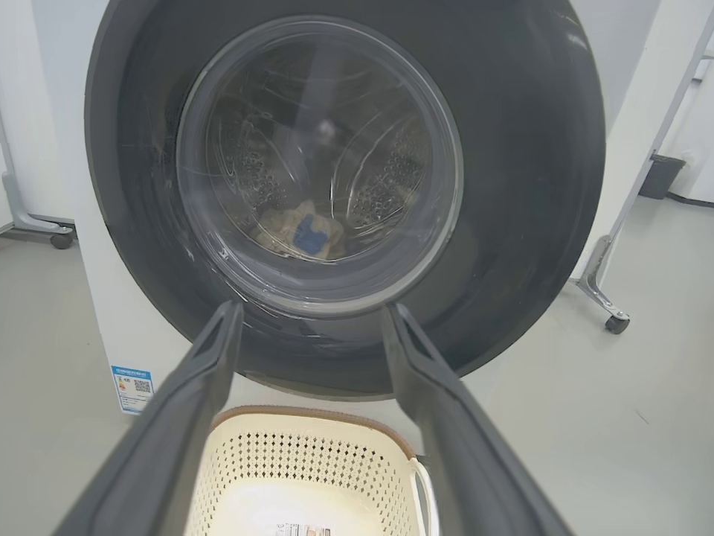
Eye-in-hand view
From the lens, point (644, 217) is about 249.5cm away.
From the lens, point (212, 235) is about 44.6cm away.
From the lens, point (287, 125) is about 41.4cm away.
